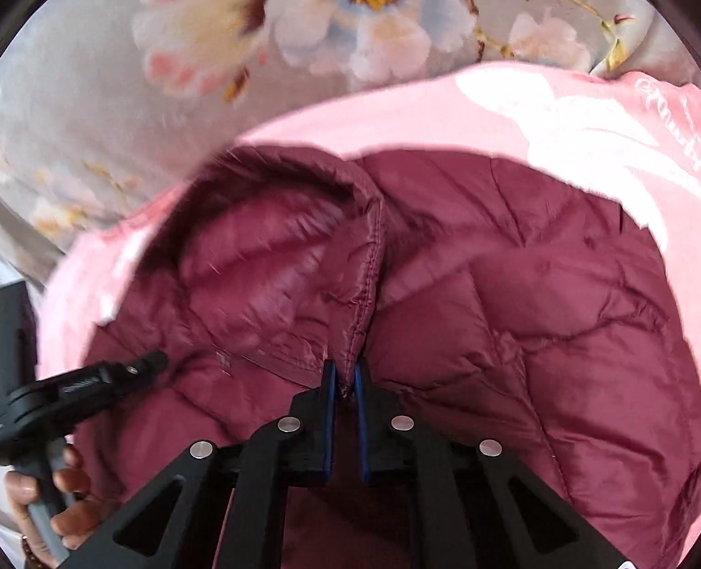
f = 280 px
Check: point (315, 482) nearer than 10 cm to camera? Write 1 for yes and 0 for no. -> 1
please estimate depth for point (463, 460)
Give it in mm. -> I'd say 62 mm.
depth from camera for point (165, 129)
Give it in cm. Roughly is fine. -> Maybe 28 cm.
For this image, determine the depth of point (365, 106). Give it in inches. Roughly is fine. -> Estimated at 11 in.
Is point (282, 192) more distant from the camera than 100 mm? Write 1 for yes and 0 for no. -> 1
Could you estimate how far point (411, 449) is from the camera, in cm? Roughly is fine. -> Around 7 cm.
